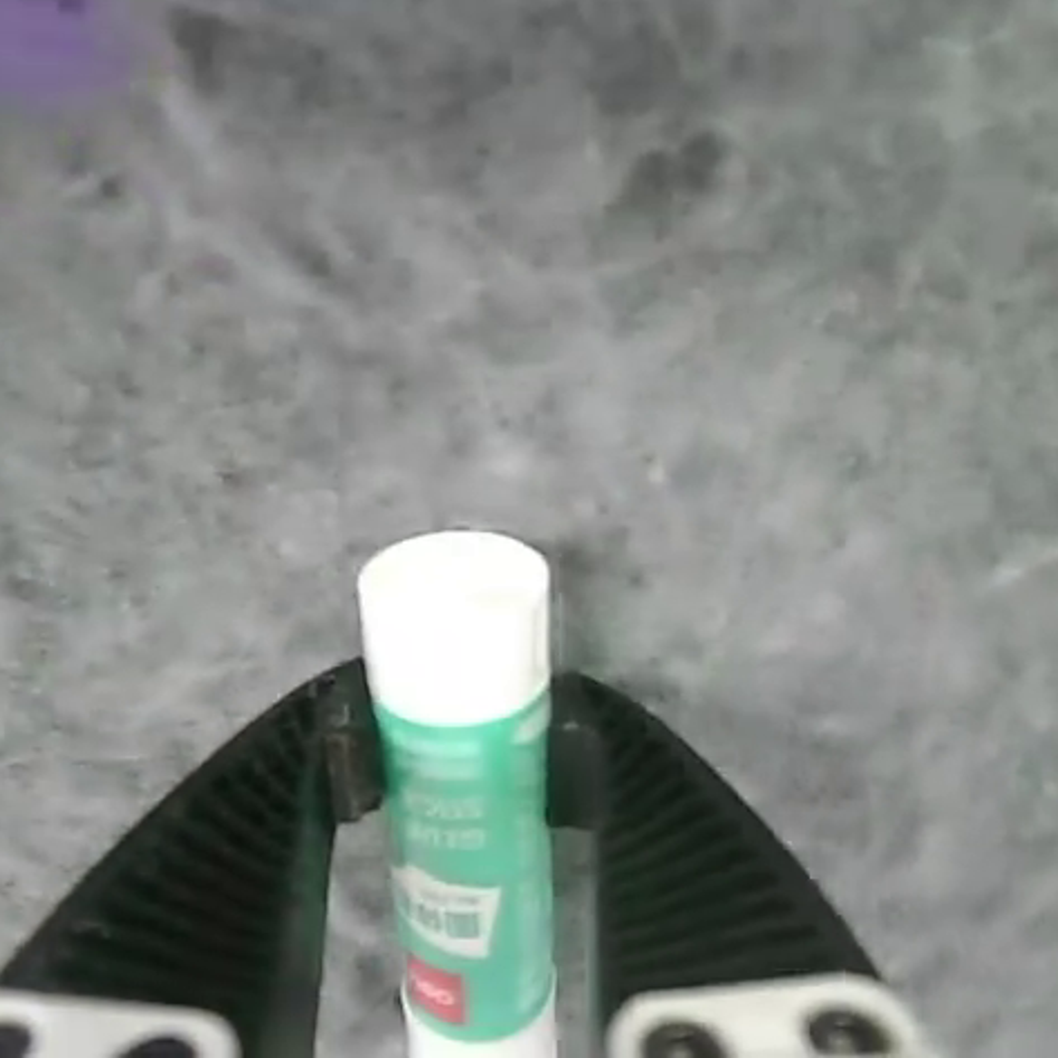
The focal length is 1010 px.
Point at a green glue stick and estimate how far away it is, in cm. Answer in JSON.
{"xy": [450, 600], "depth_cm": 10.8}
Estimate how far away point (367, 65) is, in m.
0.109
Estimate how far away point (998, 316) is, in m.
0.118
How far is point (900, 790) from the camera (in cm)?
15.0
